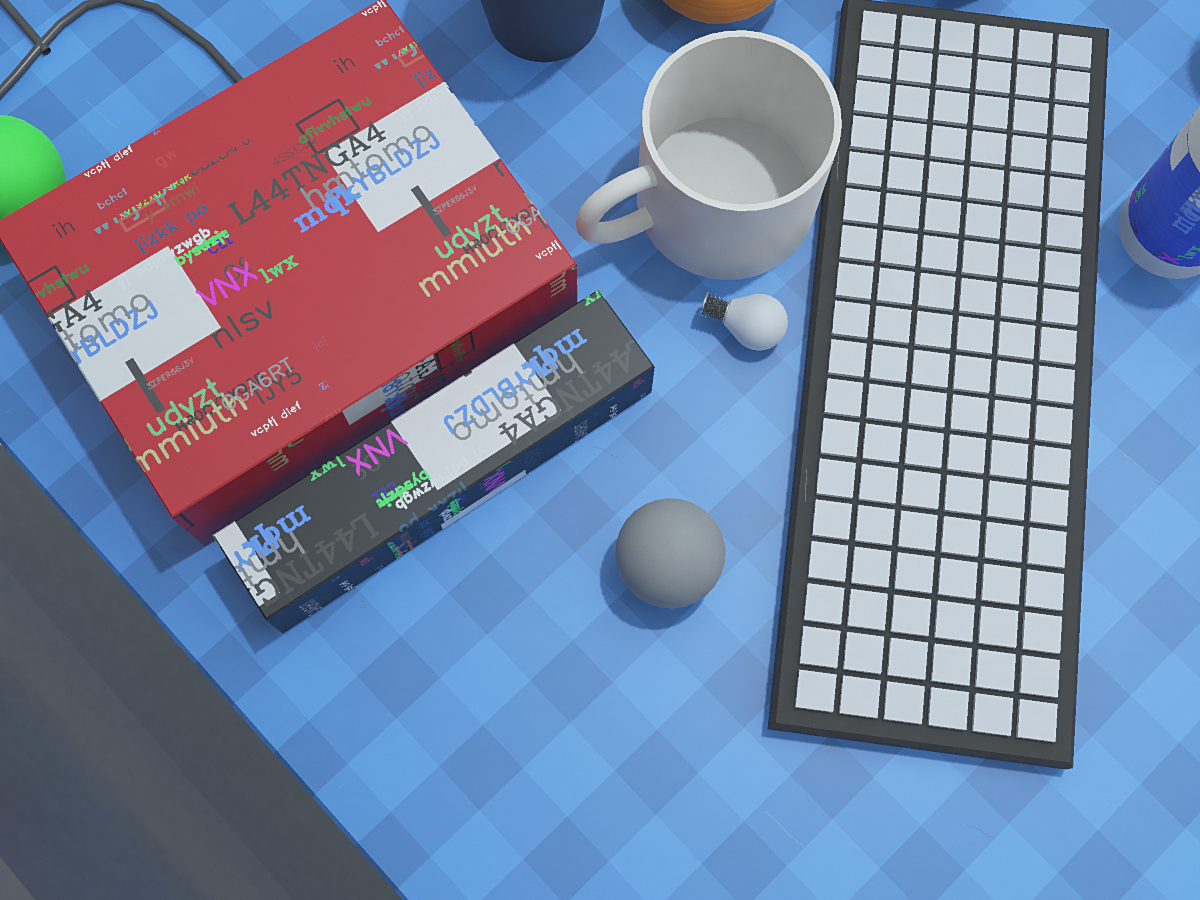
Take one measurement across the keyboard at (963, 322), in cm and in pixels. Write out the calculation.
Real span ≈ 35.7 cm
Edges: (920, 749), (995, 15)
Span in pixels = √((995 - 920)² + (749 - 15)²) = 738 px
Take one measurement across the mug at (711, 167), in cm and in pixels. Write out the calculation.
Real span ≈ 11.1 cm
Edges: (678, 265), (758, 32)
Span in pixels = √((758 - 678)² + (265 - 32)²) = 246 px
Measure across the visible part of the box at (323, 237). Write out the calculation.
Real span ≈ 20.1 cm
Edges: (92, 389), (482, 134)
Span in pixels = √((482 - 92)² + (389 - 134)²) = 466 px
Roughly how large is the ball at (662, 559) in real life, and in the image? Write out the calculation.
Real span ≈ 4.6 cm
Edges: (631, 591), (708, 514)
Span in pixels = √((708 - 631)² + (591 - 514)²) = 109 px
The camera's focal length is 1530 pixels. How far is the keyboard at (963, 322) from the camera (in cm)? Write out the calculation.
Distance from the camera = focal length · real span / span in pixels = 1530 · 35.7 / 738 = 74.0 cm
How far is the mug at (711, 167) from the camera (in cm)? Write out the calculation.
Distance from the camera = focal length · real span / span in pixels = 1530 · 11.1 / 246 = 69.0 cm
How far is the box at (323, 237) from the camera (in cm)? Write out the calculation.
Distance from the camera = focal length · real span / span in pixels = 1530 · 20.1 / 466 = 66.0 cm
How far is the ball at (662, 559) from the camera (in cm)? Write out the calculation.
Distance from the camera = focal length · real span / span in pixels = 1530 · 4.6 / 109 = 64.6 cm
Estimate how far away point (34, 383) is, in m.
0.71
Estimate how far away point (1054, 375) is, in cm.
69.4
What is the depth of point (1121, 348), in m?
0.72
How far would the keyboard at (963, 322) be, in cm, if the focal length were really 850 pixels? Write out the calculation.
Distance from the camera = focal length · real span / span in pixels = 850 · 35.7 / 738 = 41.1 cm
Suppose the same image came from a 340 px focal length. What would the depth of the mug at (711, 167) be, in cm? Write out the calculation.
Distance from the camera = focal length · real span / span in pixels = 340 · 11.1 / 246 = 15.3 cm
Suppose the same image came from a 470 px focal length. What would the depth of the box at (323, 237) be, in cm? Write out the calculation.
Distance from the camera = focal length · real span / span in pixels = 470 · 20.1 / 466 = 20.3 cm
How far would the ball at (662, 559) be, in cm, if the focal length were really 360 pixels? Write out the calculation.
Distance from the camera = focal length · real span / span in pixels = 360 · 4.6 / 109 = 15.2 cm
